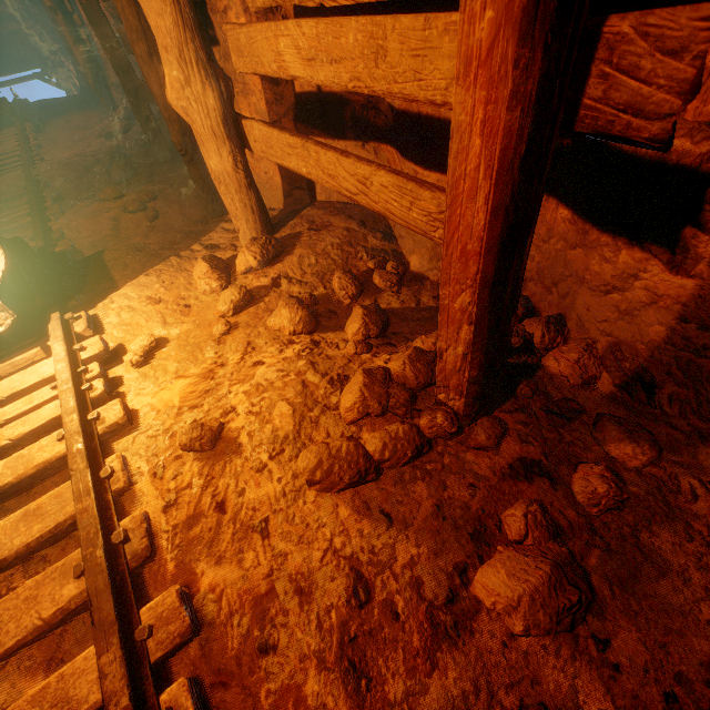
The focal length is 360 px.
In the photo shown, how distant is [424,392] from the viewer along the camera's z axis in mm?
1979

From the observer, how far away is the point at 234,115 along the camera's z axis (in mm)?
2734

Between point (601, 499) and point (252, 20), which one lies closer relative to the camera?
point (601, 499)

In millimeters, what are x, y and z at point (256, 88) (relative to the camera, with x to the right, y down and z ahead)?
(-903, -2454, 3266)

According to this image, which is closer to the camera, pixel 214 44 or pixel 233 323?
pixel 233 323

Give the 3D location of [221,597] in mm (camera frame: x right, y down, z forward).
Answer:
(-558, 1012, 1481)

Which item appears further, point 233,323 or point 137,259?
point 137,259

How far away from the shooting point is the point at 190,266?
136 inches

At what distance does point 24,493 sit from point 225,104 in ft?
9.36

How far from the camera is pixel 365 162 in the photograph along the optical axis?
1.79 metres

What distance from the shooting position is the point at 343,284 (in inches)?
109

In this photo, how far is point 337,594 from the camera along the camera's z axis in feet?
4.64

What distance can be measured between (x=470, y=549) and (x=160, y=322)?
2.77m

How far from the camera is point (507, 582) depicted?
1.26 m

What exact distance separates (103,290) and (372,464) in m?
3.00

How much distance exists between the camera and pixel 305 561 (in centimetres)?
148

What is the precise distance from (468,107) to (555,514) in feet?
5.12

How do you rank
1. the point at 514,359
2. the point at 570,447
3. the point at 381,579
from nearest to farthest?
the point at 381,579 < the point at 570,447 < the point at 514,359

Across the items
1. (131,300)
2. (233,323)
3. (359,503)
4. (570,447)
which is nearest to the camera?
(359,503)

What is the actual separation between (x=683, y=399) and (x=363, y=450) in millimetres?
1401

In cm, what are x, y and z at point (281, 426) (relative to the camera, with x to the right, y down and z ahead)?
(-39, 38, 189)

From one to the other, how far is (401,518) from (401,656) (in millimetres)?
454

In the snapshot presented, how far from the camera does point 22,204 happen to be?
4734 millimetres
